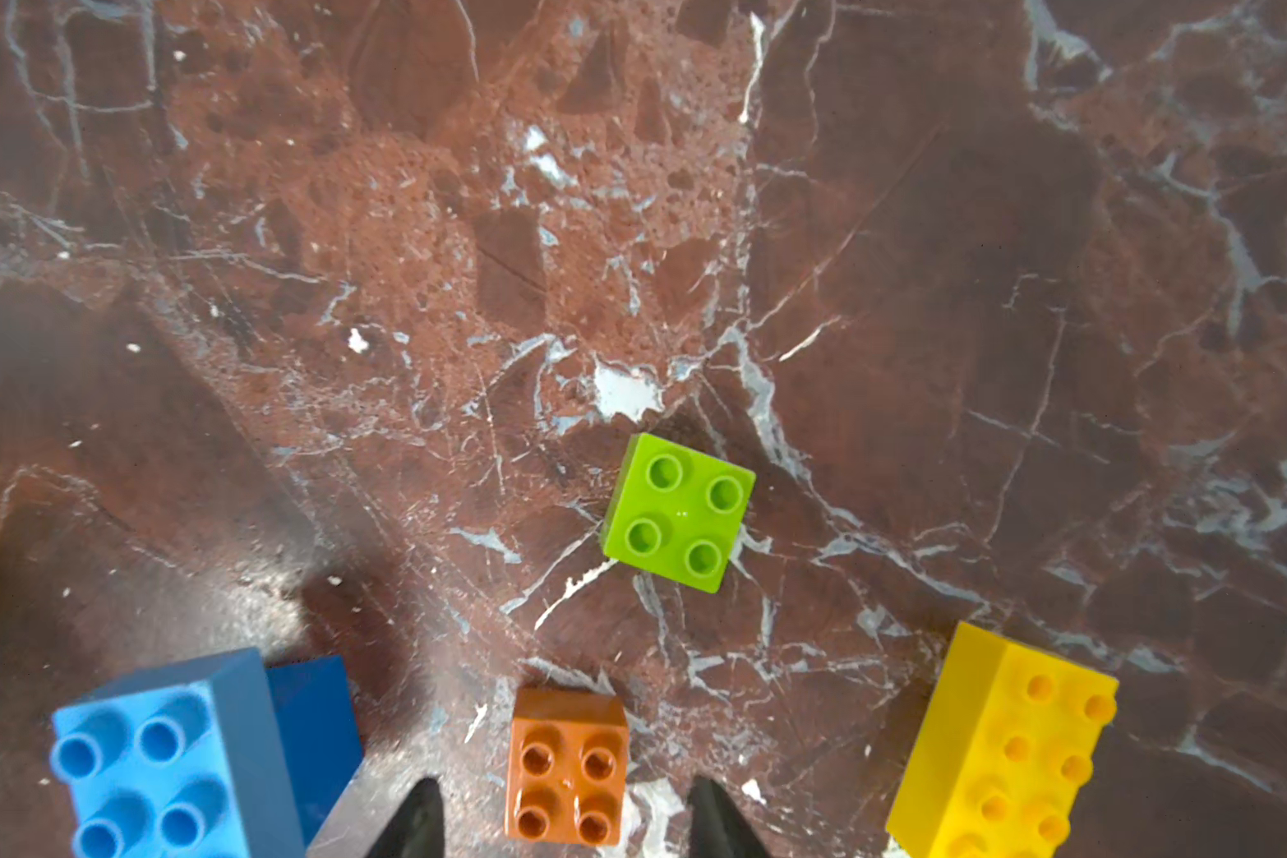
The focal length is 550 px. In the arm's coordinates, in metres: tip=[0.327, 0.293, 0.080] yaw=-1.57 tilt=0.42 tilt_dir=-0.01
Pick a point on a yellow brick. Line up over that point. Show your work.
Yellow brick: pixel (1021, 710)
Where the gripper would land: (566, 657)
Gap right in the picture ≈ 0.121 m
Gap up in the picture ≈ -0.006 m
Picture right, in the arm's axes = (cos(yaw), sin(yaw)) = (cos(-1.57), sin(-1.57)) = (0.001, -1.000)
Picture up, in the arm's axes = (-sin(yaw), cos(yaw)) = (1.000, 0.001)
Move = gap right × picture right + gap up × picture up = 0.121 × (0.001, -1.000) + (-0.006) × (1.000, 0.001) = (-0.006, -0.121) m
New position = tip + move = (0.327, 0.293) + (-0.006, -0.121) = (0.321, 0.172) m
Distance to move = √((-0.006)² + (-0.121)²) = 0.121 m
Lined up before moving (within 0.02 m)? 0.121 ≥ 0.02, so no
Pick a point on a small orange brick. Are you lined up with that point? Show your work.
Small orange brick: pixel (567, 731)
Where the gripper would land: (566, 657)
Gap right in the picture ≈ 0.000 m
Gap up in the picture ≈ -0.012 m
Picture right, in the arm's axes = (cos(yaw), sin(yaw)) = (cos(-1.57), sin(-1.57)) = (0.001, -1.000)
Picture up, in the arm's axes = (-sin(yaw), cos(yaw)) = (1.000, 0.001)
Move = gap right × picture right + gap up × picture up = 0.000 × (0.001, -1.000) + (-0.012) × (1.000, 0.001) = (-0.012, 0.000) m
New position = tip + move = (0.327, 0.293) + (-0.012, 0.000) = (0.315, 0.293) m
Distance to move = √((-0.012)² + 0.000²) = 0.012 m
Lined up (within 0.02 m)? 0.012 < 0.02, so yes
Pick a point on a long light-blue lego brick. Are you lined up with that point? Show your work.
Long light-blue lego brick: pixel (167, 758)
Where the gripper would land: (566, 657)
Gap right in the picture ≈ -0.076 m
Gap up in the picture ≈ 0.002 m
Picture right, in the arm's axes = (cos(yaw), sin(yaw)) = (cos(-1.57), sin(-1.57)) = (0.001, -1.000)
Picture up, in the arm's axes = (-sin(yaw), cos(yaw)) = (1.000, 0.001)
Move = gap right × picture right + gap up × picture up = -0.076 × (0.001, -1.000) + 0.002 × (1.000, 0.001) = (0.002, 0.076) m
New position = tip + move = (0.327, 0.293) + (0.002, 0.076) = (0.329, 0.369) m
Distance to move = √(0.002² + 0.076²) = 0.076 m
Lined up (within 0.02 m)? 0.076 ≥ 0.02, so no
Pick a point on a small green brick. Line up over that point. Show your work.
Small green brick: pixel (676, 508)
Where the gripper would land: (566, 657)
Gap right in the picture ≈ 0.028 m
Gap up in the picture ≈ 0.044 m
Picture right, in the arm's axes = (cos(yaw), sin(yaw)) = (cos(-1.57), sin(-1.57)) = (0.001, -1.000)
Picture up, in the arm's axes = (-sin(yaw), cos(yaw)) = (1.000, 0.001)
Move = gap right × picture right + gap up × picture up = 0.028 × (0.001, -1.000) + 0.044 × (1.000, 0.001) = (0.044, -0.028) m
New position = tip + move = (0.327, 0.293) + (0.044, -0.028) = (0.371, 0.265) m
Distance to move = √(0.044² + (-0.028)²) = 0.052 m
Lined up before moving (within 0.02 m)? 0.052 ≥ 0.02, so no
